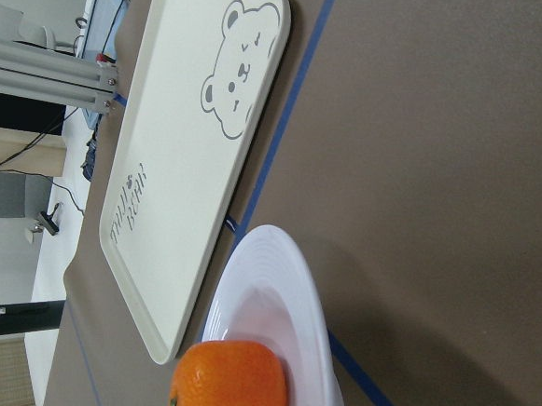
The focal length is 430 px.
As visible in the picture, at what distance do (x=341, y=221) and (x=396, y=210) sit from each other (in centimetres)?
4.2

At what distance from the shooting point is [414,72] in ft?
0.791

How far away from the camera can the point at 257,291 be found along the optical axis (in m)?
0.237

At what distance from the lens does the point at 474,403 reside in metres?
0.204

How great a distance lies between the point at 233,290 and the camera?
0.868 feet

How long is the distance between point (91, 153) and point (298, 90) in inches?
27.83

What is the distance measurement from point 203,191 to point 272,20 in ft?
0.540

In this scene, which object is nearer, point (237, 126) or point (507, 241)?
point (507, 241)

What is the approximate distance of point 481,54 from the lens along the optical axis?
0.211 meters

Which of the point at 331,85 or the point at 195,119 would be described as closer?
the point at 331,85

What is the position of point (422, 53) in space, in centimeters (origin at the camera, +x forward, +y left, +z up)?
(23.8, -8.4, 8.3)

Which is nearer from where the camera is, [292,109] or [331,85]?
[331,85]

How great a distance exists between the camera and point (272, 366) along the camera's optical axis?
184 millimetres

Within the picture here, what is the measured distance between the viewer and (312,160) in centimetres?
30.2

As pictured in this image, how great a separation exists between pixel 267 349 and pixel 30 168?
124.7 cm

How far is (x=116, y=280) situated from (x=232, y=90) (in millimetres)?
343

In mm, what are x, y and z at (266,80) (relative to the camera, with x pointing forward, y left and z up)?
(329, 3, 94)

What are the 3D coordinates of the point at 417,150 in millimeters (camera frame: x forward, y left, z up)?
(237, -81, 29)

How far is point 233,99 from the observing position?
38.0 cm

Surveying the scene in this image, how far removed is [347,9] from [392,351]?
0.217 meters

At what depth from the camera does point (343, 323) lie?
0.272m

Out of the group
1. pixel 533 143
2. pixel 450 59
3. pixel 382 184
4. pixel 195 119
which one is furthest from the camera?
pixel 195 119

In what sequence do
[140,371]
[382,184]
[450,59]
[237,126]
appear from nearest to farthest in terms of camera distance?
1. [450,59]
2. [382,184]
3. [237,126]
4. [140,371]
